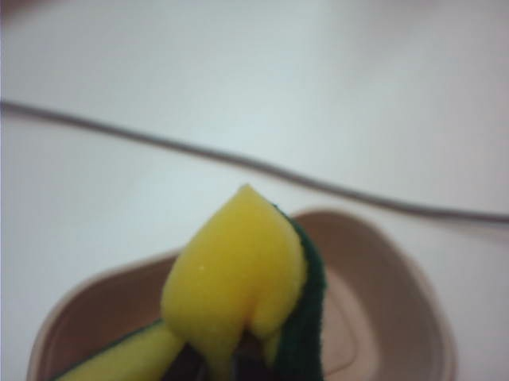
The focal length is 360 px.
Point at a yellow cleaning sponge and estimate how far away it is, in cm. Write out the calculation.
Position in the image: (235, 281)
Edges: (187, 341), (296, 233)
Size in pixels = sqrt((296 - 187)^2 + (341 - 233)^2) = 153 px
Physical size: about 4.2 cm
Distance = focal length * physical size / size in pixels = 360 * 4.2 / 153 = 9.9 cm
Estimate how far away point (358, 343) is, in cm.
21.1
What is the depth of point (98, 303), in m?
0.177
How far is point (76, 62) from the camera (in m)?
0.328
